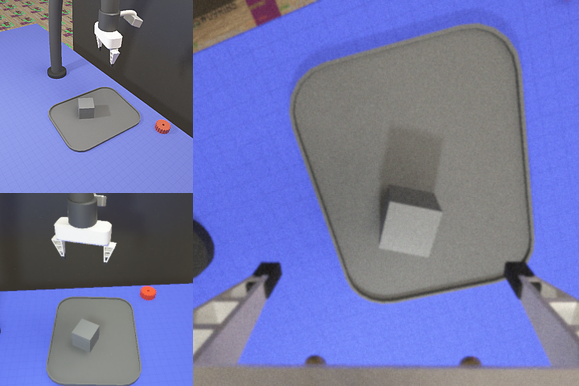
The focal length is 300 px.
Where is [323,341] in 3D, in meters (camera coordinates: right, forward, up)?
(-0.094, 0.442, -0.222)

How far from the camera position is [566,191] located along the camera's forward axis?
359 millimetres

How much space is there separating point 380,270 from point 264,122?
0.233m

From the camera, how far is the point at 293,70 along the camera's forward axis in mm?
310

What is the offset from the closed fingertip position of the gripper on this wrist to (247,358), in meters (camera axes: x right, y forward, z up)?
(-0.215, 0.324, -0.221)

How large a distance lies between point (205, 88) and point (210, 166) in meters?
0.087

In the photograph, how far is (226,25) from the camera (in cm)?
96.5

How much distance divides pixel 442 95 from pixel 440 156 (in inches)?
2.60

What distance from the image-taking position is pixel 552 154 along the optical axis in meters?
0.342

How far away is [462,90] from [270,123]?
21.3cm

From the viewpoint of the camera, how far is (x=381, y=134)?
33.0cm

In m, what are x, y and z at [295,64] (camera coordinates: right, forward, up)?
(-0.094, 0.308, 0.134)

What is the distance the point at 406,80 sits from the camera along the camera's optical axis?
1.019 feet

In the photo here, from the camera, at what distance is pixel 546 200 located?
1.190 feet

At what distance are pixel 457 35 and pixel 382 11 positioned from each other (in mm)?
79

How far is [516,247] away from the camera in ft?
1.254

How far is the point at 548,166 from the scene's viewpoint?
0.347m

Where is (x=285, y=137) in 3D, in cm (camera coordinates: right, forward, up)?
(-11.4, 33.4, 6.3)

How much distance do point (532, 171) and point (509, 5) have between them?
17.7cm
